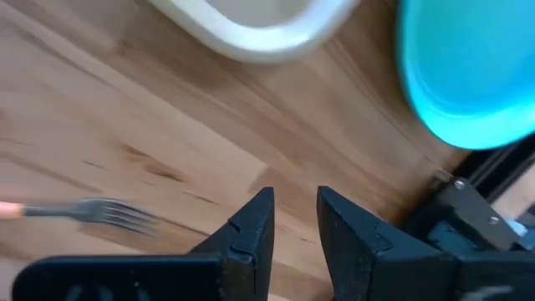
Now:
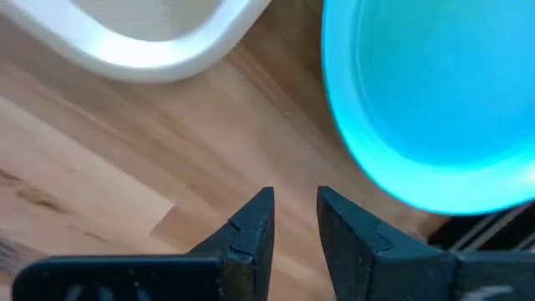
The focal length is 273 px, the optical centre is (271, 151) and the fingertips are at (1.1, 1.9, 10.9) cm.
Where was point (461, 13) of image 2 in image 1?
out of view
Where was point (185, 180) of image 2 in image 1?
[277, 144]
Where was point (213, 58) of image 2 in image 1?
[313, 47]
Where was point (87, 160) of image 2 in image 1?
[201, 134]
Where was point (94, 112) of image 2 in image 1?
[210, 92]
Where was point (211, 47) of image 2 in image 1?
[312, 37]
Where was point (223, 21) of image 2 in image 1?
[320, 15]
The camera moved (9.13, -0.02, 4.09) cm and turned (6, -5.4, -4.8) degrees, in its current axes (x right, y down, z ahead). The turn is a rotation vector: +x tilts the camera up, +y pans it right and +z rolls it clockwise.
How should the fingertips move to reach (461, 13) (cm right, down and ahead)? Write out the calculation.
In image 1: out of view, so can't triangulate
Depth ≈ 18.0 cm
Right of the camera ≈ 12.7 cm
Down from the camera ≈ -9.2 cm
From the fingertips = (right, down, depth) − fingertips = (12.7, -9.2, 18.0) − (1.1, 1.9, 10.9) = (11.6, -11.1, 7.1) cm
Between the fingers? no
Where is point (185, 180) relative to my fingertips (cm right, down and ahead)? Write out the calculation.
In image 1: (277, 144)
Lens distortion: small
Without the rotation = (277, 144) rotated by (-6, 5.4, 4.8) degrees = (302, 174)
Disparity in x = 302 − 185 = 117 px
Pixels from centre = 302 − 271 = 31 px
Depth = (focal length × move right − pixels from centre × move ahead) / disparity = (273 × 9.13 − 31 × 4.09) / 117 = (2492.49 − 126.79) / 117 = 2365.7 / 117 = 20.2 cm
Right of the camera = (x − centre x) × depth / focal length = (185 − 271) × 20.2 / 273 = -6.4 cm
Down from the camera = (y − centre y) × depth / focal length = (180 − 151) × 20.2 / 273 = 2.1 cm
From the fingertips = (right, down, depth) − fingertips = (-6.4, 2.1, 20.2) − (1.1, 1.9, 10.9) = (-7.5, 0.2, 9.3) cm
Between the fingers? no
